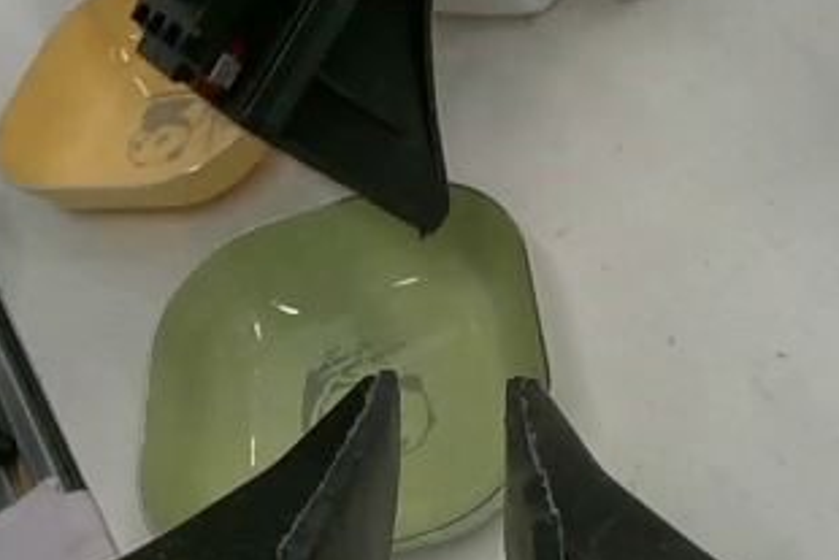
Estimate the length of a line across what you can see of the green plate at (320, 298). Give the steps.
True size ≈ 14.4 cm
Edges: (156, 351), (548, 373)
Size in the image = √((548 − 156)² + (373 − 351)²) = 393 px
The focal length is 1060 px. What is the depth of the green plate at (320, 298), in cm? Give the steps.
Depth = focal length × true size / size in the image = 1060 × 14.4 / 393 = 38.8 cm
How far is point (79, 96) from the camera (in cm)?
52.2
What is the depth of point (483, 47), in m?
0.487
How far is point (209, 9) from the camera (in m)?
0.292
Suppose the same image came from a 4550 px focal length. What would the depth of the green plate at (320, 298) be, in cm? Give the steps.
Depth = focal length × true size / size in the image = 4550 × 14.4 / 393 = 166.7 cm
